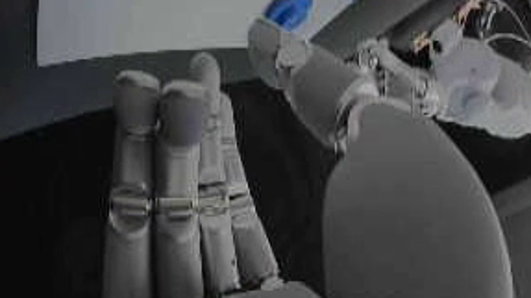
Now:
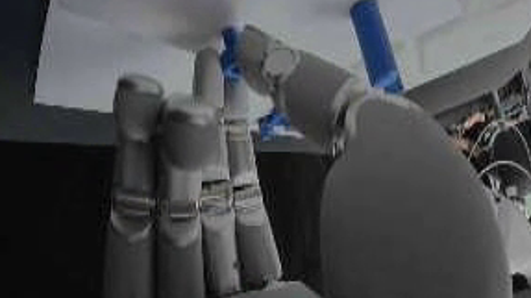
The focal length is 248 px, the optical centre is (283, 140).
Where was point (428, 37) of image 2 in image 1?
out of view
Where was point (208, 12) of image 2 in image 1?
out of view
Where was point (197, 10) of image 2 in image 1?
out of view
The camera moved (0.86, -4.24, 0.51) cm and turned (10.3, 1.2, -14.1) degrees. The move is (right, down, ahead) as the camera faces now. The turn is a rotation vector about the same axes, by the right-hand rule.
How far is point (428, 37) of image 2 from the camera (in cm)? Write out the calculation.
Match in image 1: out of view, so can't triangulate
Estimated depth ≈ 19.1 cm
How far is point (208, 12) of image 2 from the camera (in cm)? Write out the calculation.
Match in image 1: out of view, so can't triangulate
Estimated depth ≈ 10.5 cm
